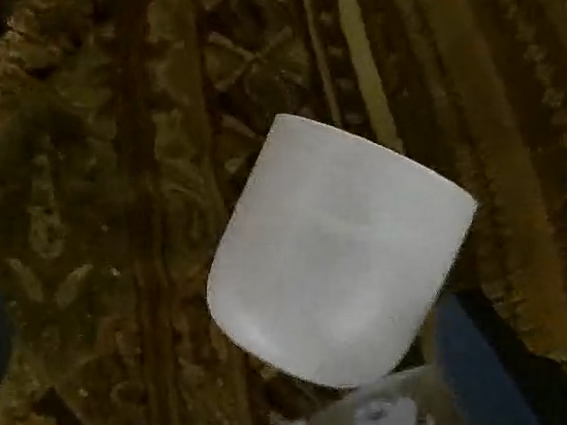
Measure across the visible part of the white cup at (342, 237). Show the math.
Real size ≈ 6.6 cm
Endpoints: (283, 371), (383, 147)
Size in pixels = √((383 - 283)² + (371 - 147)²) = 245 px
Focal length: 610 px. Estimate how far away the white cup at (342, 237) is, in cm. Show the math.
Distance = focal length × real size / size in pixels = 610 × 6.6 / 245 = 16.4 cm
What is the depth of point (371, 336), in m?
0.15
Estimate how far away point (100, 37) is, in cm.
28.9
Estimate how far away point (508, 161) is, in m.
0.20
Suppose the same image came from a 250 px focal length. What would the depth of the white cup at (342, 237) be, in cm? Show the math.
Distance = focal length × real size / size in pixels = 250 × 6.6 / 245 = 6.7 cm
